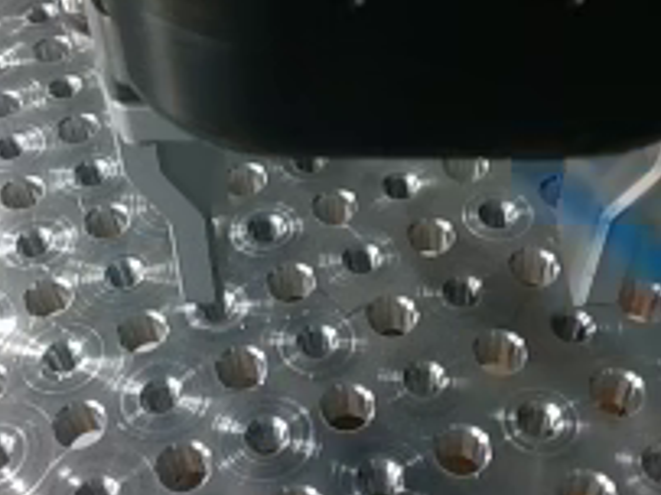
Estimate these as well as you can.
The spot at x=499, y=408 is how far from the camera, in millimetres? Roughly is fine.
About 164 millimeters from the camera.
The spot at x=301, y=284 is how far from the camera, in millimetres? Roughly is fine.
About 184 millimeters from the camera.
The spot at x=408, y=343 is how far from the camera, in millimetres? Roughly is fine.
About 173 millimeters from the camera.
